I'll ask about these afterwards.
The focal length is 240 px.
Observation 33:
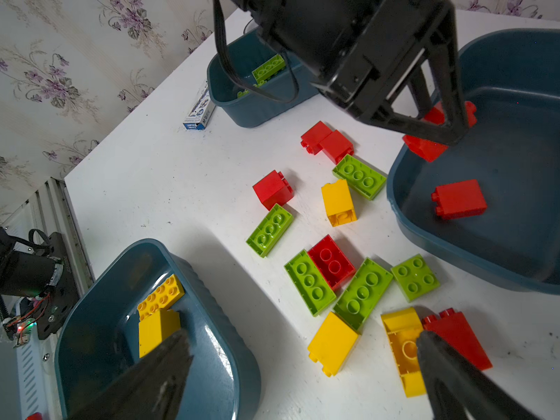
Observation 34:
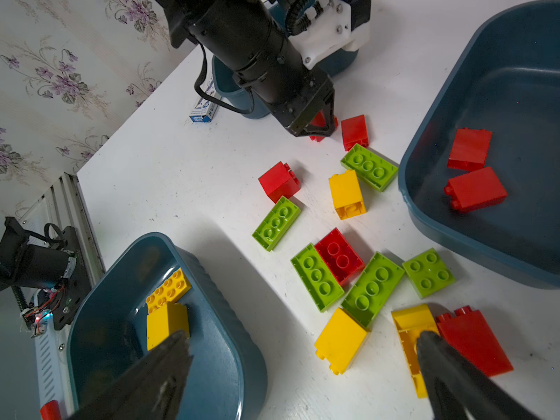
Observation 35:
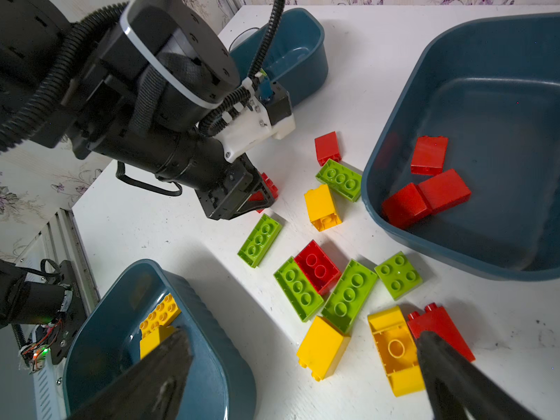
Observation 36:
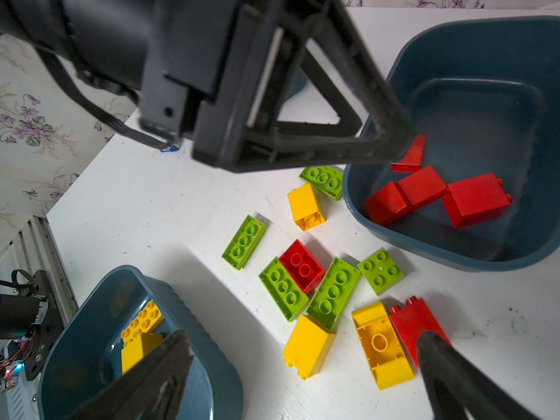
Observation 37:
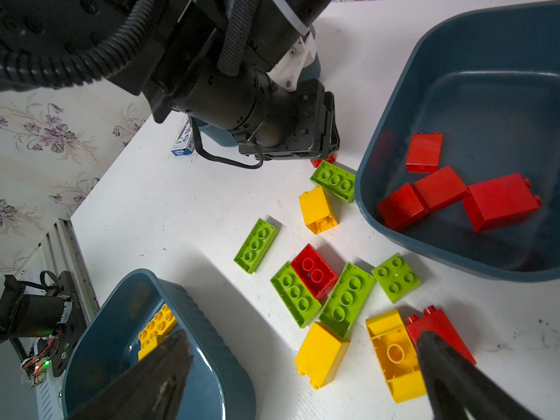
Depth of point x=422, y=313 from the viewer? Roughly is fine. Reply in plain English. Around 21 cm.
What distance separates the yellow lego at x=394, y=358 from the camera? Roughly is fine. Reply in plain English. Its depth is about 19 cm.
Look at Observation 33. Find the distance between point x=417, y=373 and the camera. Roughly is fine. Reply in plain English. The camera is 7 cm from point x=417, y=373.
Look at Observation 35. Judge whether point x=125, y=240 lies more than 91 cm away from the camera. no
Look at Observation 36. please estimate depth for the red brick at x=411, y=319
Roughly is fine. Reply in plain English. The red brick at x=411, y=319 sits about 19 cm away.
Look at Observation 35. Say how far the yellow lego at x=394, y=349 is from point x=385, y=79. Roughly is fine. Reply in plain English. About 34 cm apart.
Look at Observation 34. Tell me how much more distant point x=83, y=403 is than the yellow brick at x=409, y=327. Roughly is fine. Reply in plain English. Point x=83, y=403 is farther by 7 cm.
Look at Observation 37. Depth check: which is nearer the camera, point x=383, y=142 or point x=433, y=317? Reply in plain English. I'd say point x=433, y=317.
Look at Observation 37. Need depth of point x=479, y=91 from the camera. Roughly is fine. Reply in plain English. 25 cm, roughly.
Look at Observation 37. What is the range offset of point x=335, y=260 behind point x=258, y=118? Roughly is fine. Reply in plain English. Close to 7 cm.
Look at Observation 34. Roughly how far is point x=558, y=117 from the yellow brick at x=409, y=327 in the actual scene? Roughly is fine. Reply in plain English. Just about 25 cm.
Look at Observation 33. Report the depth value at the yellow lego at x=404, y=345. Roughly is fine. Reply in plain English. It's roughly 8 cm from the lens.
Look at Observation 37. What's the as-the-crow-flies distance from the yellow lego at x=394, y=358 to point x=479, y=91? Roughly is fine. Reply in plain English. 29 cm
